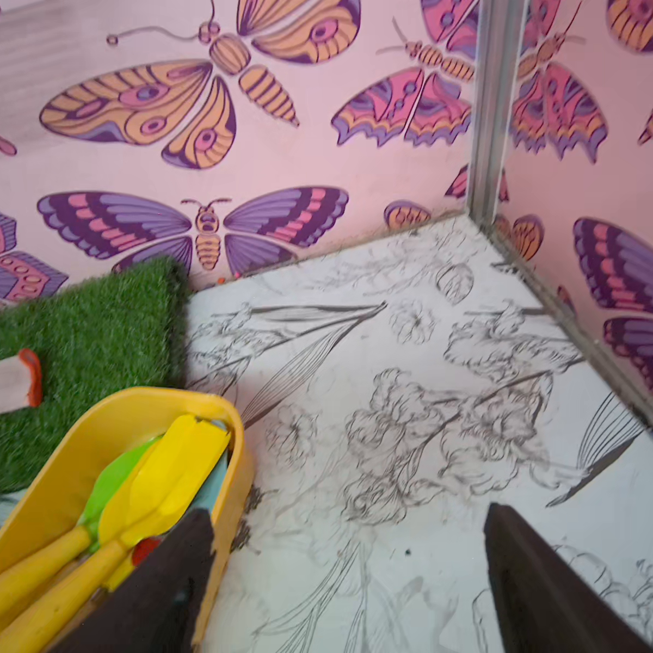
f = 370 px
<question>Tell me how to nudge the arm so it's aiming right at the yellow shovel at (116, 542). Roughly is fine. Write numbers in words.</question>
<answer>left: one hundred seventy-one millimetres / down: one hundred sixty-six millimetres</answer>
<question>how far ahead along the gripper direction is the yellow shovel at (116, 542)
Roughly is fine. Write numbers in words.</question>
<answer>one hundred seven millimetres</answer>
<question>I need the approach-axis distance from the fingertips to the shallow yellow plastic storage box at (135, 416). Roughly is fine. Write numbers in words.</question>
<answer>two hundred five millimetres</answer>
<question>Determine the left-right offset of the shallow yellow plastic storage box from the fingertips. Roughly is fine. Write numbers in words.</question>
<answer>left: two hundred two millimetres</answer>
